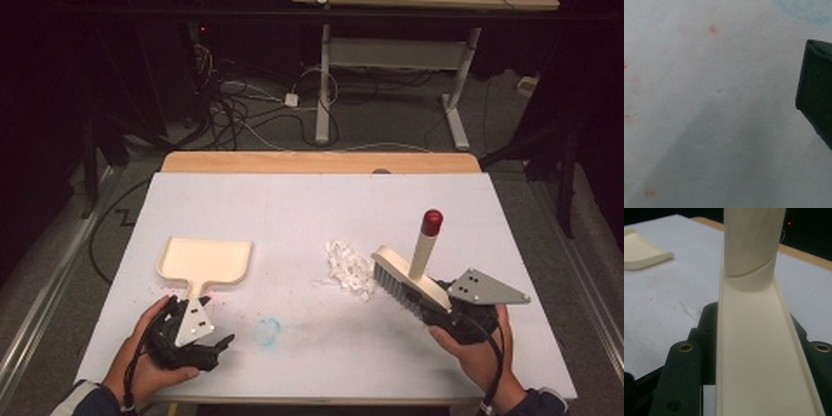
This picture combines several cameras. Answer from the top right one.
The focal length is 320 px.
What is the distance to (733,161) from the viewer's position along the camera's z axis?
124 mm

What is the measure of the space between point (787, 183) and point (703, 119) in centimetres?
3.8

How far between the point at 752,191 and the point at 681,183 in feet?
0.09

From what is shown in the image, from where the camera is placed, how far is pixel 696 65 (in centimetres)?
13.7

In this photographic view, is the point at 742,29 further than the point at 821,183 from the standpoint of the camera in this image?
Yes

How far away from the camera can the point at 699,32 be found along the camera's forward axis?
14.2 cm

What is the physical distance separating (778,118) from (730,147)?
2.2 centimetres

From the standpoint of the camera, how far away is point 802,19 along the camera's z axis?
13.8 centimetres

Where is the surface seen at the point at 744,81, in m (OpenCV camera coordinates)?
(0.006, -0.009, 0.133)

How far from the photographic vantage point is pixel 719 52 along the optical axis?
138 mm

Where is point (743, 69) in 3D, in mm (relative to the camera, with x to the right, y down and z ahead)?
(6, -14, 134)

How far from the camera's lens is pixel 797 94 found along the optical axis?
0.11 m

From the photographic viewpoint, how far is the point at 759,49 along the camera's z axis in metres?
0.14

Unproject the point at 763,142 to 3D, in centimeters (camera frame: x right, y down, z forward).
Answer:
(1.3, 1.4, 12.5)

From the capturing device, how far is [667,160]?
0.413 feet

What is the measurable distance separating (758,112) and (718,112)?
0.01 metres

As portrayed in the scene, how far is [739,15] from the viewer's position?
0.467 ft

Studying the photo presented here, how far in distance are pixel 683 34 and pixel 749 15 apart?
0.100 feet

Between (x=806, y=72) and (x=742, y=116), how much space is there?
3.5 cm

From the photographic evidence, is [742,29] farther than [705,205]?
Yes
